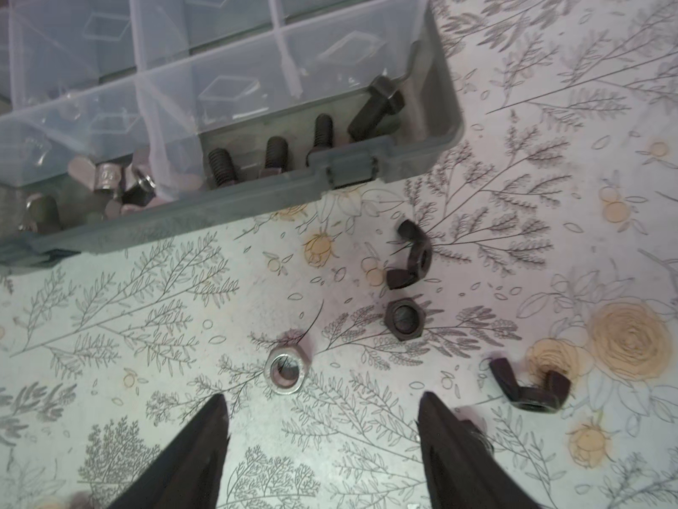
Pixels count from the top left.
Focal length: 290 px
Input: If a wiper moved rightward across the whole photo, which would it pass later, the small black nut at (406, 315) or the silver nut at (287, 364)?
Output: The small black nut
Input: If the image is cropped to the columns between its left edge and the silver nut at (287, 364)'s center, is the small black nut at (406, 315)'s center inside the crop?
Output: No
